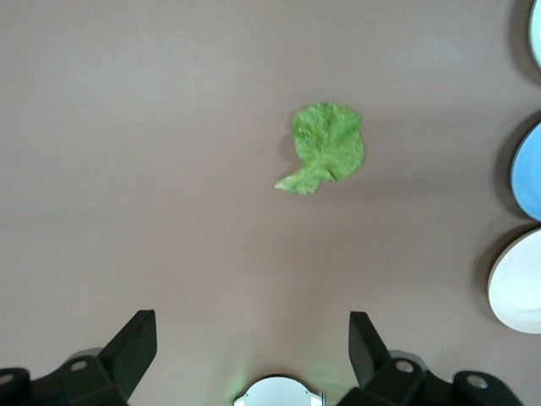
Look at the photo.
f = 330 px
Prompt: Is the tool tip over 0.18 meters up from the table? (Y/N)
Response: Y

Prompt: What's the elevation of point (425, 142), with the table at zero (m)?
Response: Roughly 0.000 meters

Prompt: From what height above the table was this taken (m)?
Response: Roughly 0.533 meters

